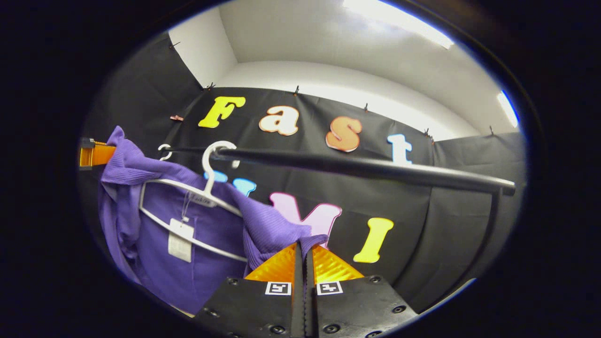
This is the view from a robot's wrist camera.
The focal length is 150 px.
Question: How long would a straight line from pixel 377,123 to the black rail at 375,166 be, in inches? A rough figure will do. Tell me briefly.
Answer: It's about 36 inches.

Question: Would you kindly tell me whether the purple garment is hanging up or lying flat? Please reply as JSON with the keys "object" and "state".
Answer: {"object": "purple garment", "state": "hanging up"}

Question: Depth reading at the black rail at 375,166, in inches? A rough figure will do. Tell me briefly.
Answer: Somewhere near 5 inches.

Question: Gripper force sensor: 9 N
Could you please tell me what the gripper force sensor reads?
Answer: 9 N

Question: How long would a straight line from pixel 357,231 to pixel 252,181 be, in inches? A rough figure will do. Tell me briefly.
Answer: 22 inches

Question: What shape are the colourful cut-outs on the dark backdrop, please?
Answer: Letters of the alphabet

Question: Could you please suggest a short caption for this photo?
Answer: Purple garment hanging on a rail

